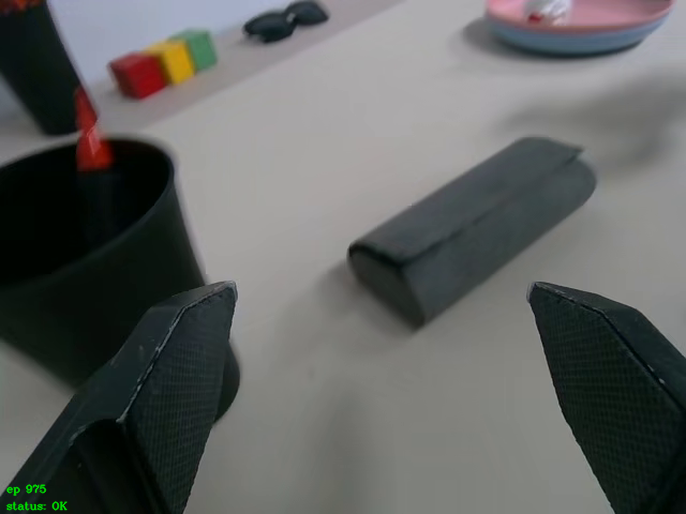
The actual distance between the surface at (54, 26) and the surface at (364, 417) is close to 0.473 m.
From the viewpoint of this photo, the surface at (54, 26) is 0.409 m away.
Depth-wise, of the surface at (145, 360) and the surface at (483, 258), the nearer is the surface at (145, 360).
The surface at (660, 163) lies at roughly 0.289 m from the camera.
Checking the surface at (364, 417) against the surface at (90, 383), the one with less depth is the surface at (90, 383).
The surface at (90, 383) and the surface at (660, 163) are 0.353 m apart.
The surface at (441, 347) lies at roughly 0.207 m from the camera.
